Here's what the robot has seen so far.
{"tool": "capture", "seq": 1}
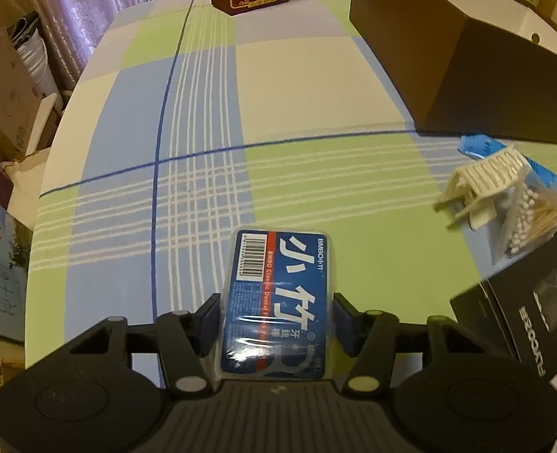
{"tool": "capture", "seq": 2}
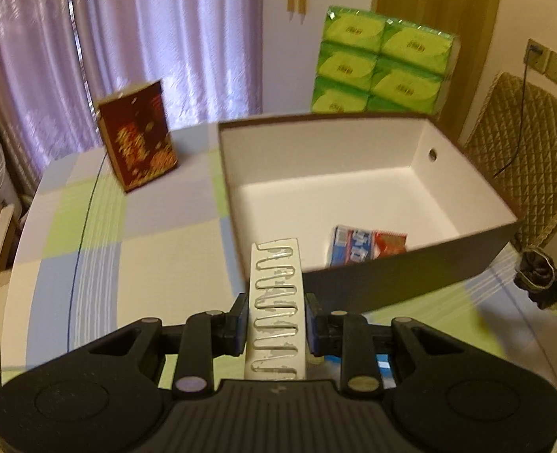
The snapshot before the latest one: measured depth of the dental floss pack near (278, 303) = 13.4 cm.
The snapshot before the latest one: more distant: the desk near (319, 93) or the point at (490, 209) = The desk near (319, 93).
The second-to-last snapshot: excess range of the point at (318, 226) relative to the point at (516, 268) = 6.6 cm.
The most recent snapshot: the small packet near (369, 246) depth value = 34.7 cm.
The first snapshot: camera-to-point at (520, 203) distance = 15.1 cm.
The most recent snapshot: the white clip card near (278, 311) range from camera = 12.4 cm.
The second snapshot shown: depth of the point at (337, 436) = 4.4 cm.
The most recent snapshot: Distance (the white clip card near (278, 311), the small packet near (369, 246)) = 24.9 cm.
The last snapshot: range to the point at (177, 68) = 114.7 cm.
